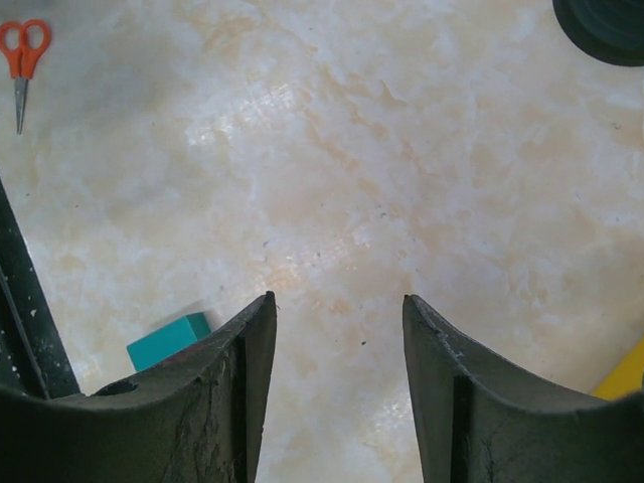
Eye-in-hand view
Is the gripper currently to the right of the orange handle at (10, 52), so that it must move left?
Yes.
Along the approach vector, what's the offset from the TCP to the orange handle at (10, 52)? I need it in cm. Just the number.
26.1
